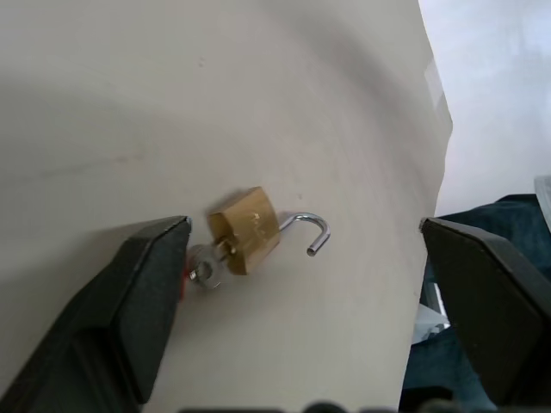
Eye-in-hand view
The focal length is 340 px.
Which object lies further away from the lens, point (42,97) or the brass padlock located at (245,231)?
Seen from the camera, of point (42,97) and the brass padlock located at (245,231) the further one is the brass padlock located at (245,231).
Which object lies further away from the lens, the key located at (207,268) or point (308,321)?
Seen from the camera, of the key located at (207,268) and point (308,321) the further one is point (308,321).
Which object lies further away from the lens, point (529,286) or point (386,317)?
Seen from the camera, of point (529,286) and point (386,317) the further one is point (386,317).
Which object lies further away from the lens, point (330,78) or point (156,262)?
Seen from the camera, of point (330,78) and point (156,262) the further one is point (330,78).
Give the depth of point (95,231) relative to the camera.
Relative to the camera, point (95,231) sits at a depth of 8.0 centimeters.
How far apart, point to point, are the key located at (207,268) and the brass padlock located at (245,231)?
A string stretched from the key located at (207,268) to the brass padlock located at (245,231) would measure 1.8 centimeters.
